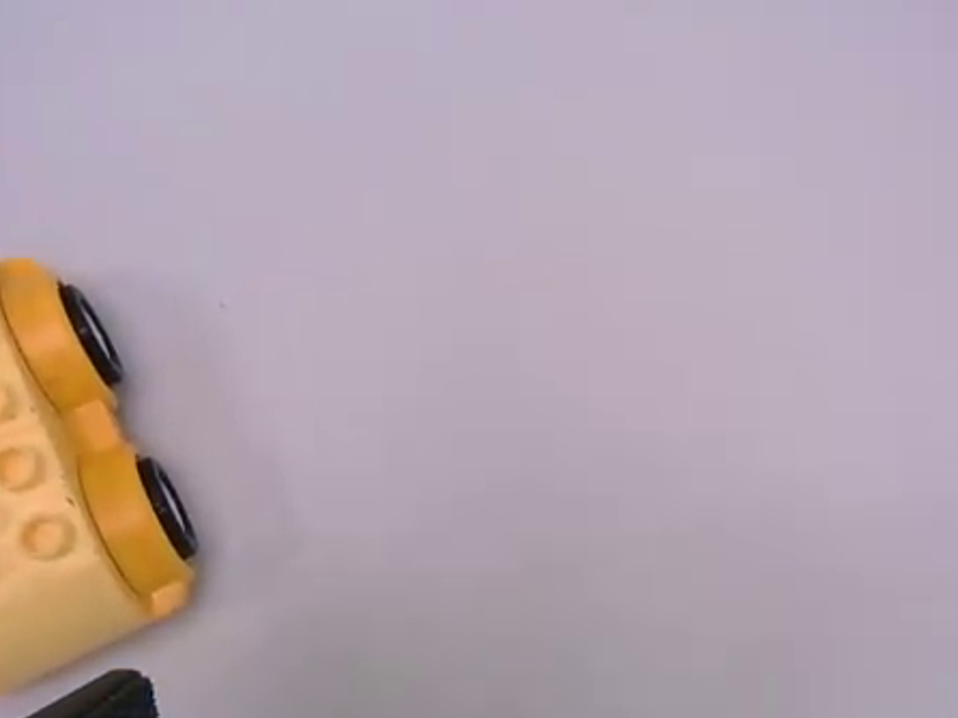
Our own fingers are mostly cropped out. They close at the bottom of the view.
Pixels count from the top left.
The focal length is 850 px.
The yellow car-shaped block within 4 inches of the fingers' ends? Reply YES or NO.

NO.

